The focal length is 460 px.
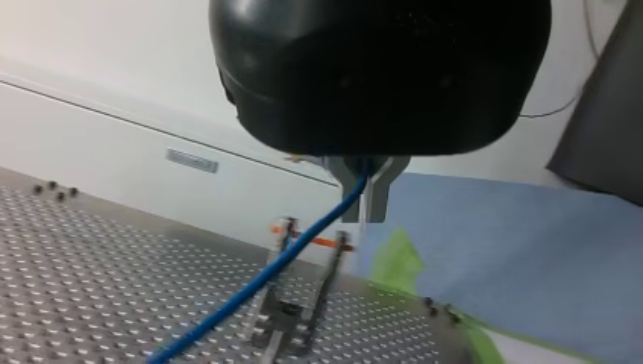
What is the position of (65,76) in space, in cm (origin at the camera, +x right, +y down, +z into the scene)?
(-71.1, -32.7, 126.1)

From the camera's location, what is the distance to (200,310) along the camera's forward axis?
0.431 m

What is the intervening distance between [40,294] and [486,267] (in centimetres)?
72.8

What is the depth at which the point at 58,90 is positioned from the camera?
3.532 ft

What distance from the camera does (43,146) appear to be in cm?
107.4

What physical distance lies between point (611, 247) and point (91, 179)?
1142 millimetres

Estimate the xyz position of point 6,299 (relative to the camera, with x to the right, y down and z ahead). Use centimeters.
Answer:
(-24.9, 8.0, 35.9)

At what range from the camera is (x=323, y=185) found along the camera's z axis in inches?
42.02

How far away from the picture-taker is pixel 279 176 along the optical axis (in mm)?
1067

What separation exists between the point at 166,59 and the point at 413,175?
739 mm

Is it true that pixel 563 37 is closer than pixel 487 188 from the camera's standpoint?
No

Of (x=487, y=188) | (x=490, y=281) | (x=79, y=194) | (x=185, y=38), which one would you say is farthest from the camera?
(x=185, y=38)

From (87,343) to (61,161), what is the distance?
88.5 cm

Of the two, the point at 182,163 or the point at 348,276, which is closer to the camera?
the point at 348,276

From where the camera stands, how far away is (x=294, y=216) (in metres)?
1.081

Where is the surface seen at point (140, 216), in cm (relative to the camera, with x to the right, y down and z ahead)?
(-24.4, 2.6, 60.6)

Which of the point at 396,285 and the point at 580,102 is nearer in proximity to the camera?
the point at 396,285

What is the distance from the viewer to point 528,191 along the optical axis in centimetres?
104.6

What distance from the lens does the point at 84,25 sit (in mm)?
1249

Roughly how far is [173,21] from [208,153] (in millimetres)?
429

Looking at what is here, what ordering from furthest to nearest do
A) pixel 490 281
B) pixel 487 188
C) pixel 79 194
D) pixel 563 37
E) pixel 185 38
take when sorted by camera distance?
pixel 185 38 → pixel 563 37 → pixel 487 188 → pixel 490 281 → pixel 79 194

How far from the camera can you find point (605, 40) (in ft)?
3.804

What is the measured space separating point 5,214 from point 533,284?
2.663 ft
